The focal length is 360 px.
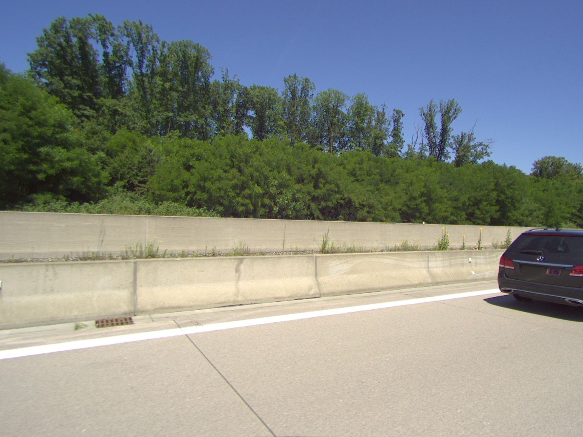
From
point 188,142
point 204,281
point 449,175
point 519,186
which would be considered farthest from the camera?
point 519,186

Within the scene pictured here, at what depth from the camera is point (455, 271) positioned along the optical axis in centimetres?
542

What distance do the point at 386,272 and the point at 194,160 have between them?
30155 mm

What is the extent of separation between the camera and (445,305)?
21.5 feet

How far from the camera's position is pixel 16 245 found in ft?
22.6

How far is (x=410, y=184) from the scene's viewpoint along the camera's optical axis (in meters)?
41.0

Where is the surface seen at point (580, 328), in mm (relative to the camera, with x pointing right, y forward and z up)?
(4282, 5254, -1569)

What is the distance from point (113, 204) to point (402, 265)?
2614cm

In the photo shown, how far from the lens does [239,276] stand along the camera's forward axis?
6.73 m

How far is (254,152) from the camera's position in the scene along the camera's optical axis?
37706mm

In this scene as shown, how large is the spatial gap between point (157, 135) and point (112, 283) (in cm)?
4438

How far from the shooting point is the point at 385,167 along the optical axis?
46245mm

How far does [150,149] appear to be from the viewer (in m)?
37.3

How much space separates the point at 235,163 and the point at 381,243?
22345 mm

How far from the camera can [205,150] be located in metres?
36.6

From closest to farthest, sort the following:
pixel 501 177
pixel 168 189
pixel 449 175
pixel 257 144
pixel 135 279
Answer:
pixel 135 279 < pixel 168 189 < pixel 257 144 < pixel 449 175 < pixel 501 177

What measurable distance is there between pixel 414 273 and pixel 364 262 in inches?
63.8

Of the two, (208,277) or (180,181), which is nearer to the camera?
(208,277)

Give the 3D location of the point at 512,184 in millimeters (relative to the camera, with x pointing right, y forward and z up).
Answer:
(30404, 48951, 4529)

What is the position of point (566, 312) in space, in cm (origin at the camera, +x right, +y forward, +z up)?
(394, 509, -129)

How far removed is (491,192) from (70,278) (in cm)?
5193

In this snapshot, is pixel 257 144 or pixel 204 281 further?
pixel 257 144

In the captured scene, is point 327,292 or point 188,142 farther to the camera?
point 188,142
